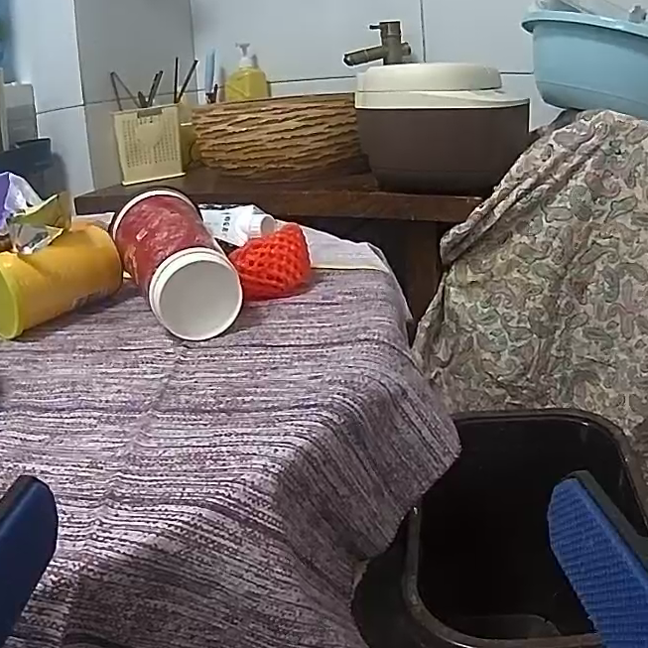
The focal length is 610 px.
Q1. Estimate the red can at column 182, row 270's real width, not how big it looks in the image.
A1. My estimate is 63mm.

